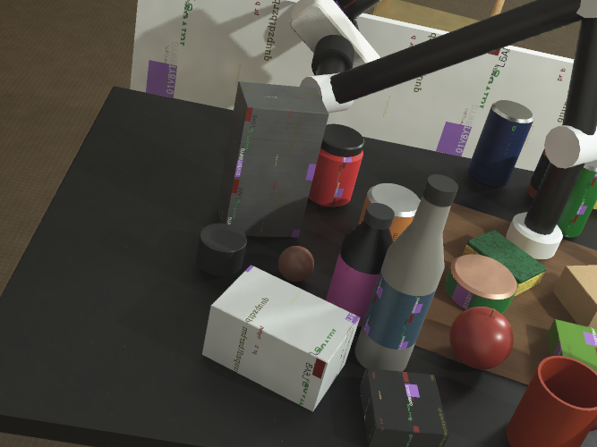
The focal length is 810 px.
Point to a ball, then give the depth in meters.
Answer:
(295, 264), 0.941 meters

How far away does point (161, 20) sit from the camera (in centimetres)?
142.3

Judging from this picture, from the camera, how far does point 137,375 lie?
80.3 centimetres

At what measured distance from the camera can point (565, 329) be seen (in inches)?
37.41

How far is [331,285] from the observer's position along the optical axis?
900 millimetres

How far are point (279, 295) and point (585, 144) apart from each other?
0.451 metres

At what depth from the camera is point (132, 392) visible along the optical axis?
0.786 metres

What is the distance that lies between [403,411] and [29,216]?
1625 mm

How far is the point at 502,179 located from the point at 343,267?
469 millimetres

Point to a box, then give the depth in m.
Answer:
[271,158], 0.959 m

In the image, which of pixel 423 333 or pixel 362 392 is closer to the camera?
pixel 362 392

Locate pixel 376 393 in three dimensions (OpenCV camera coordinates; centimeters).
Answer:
(7.7, 16.9, 80.4)

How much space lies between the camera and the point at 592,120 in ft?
3.298

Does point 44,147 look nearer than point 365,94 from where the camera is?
No

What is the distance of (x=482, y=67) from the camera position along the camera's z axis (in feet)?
4.739

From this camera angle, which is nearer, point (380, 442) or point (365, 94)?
point (380, 442)

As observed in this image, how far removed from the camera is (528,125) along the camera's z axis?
46.81 inches

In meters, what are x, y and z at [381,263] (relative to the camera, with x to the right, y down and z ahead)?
(0.088, 0.042, 0.852)

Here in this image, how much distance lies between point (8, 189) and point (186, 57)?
101.8 cm
